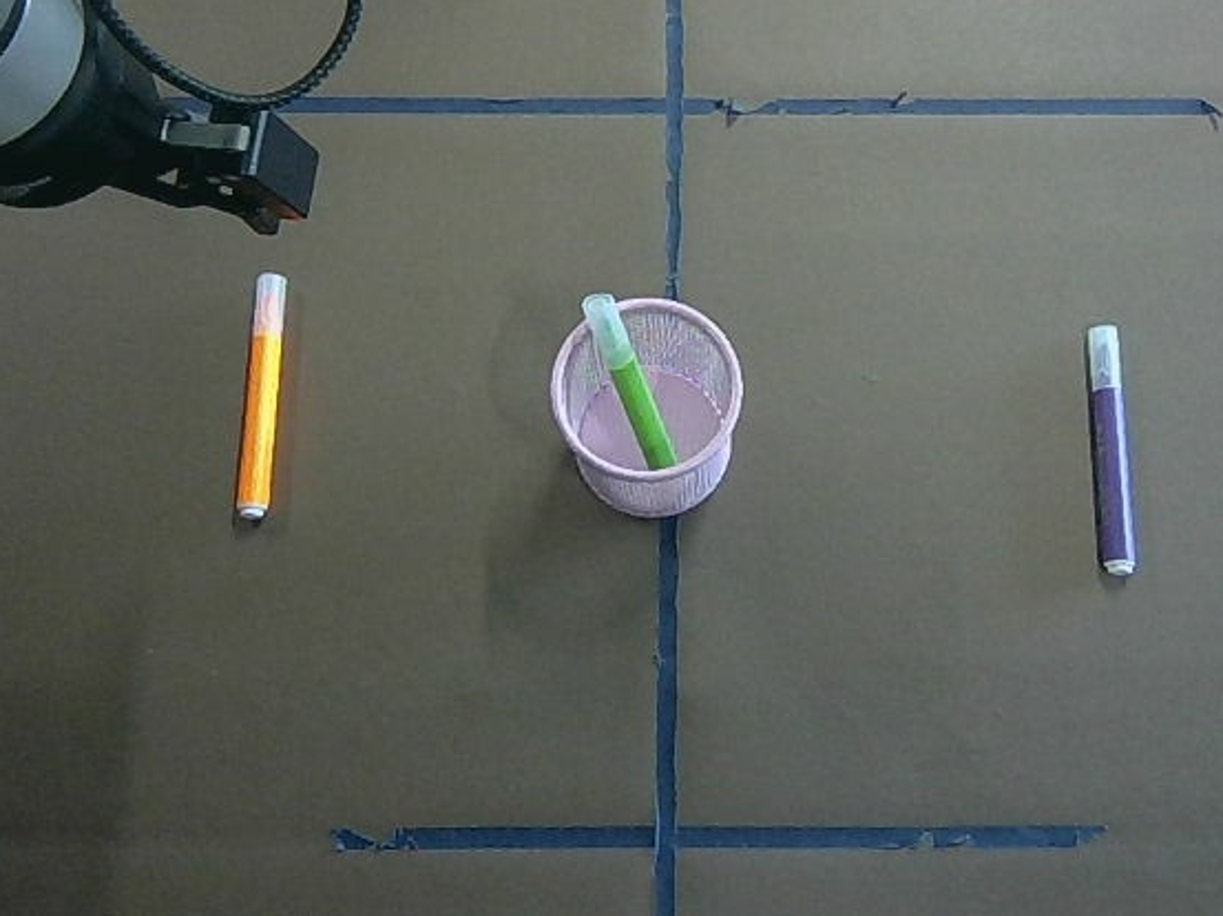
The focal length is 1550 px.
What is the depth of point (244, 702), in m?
0.78
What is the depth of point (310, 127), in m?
0.89
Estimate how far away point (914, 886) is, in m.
0.75
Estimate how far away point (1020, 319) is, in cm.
85.3
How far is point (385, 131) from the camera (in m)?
0.89
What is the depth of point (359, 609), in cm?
79.4
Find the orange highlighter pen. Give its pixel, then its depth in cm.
(255, 483), 80.9 cm
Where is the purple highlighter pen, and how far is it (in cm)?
(1104, 355), 84.0 cm
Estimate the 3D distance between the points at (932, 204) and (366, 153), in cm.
32.5
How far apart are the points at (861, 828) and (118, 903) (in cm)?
36.0
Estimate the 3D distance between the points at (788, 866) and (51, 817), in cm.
36.2
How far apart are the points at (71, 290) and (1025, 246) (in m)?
0.53
